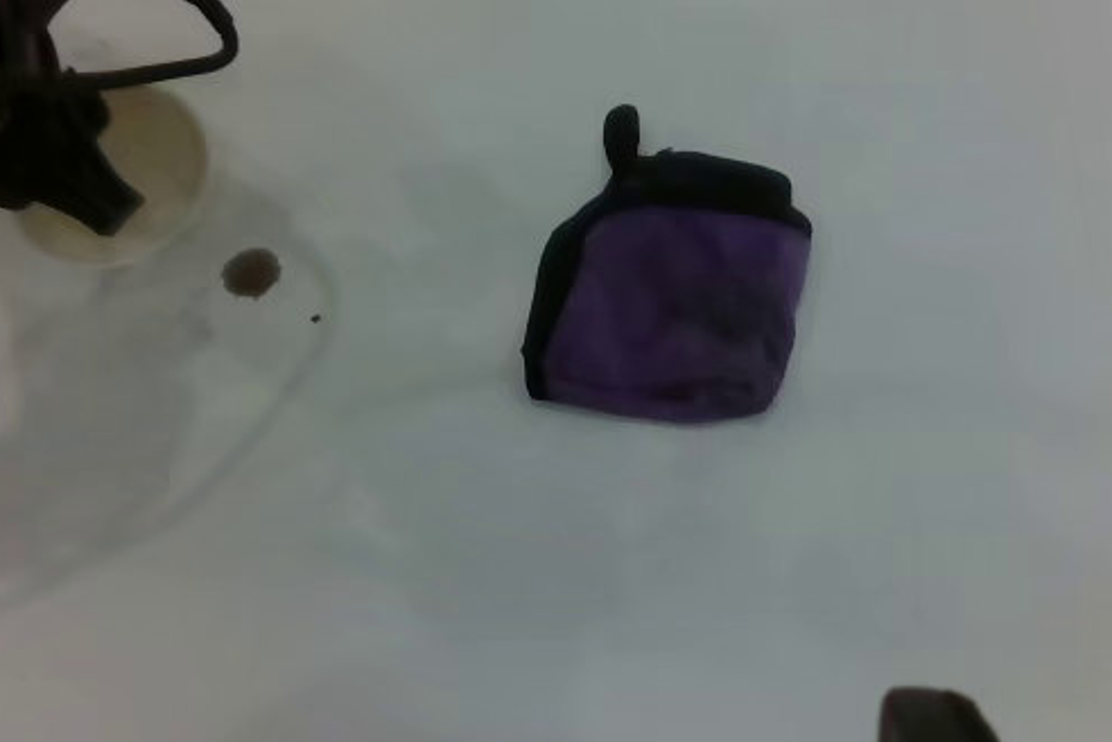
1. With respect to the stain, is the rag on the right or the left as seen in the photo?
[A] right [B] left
A
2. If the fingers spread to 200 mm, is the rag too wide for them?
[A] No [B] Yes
A
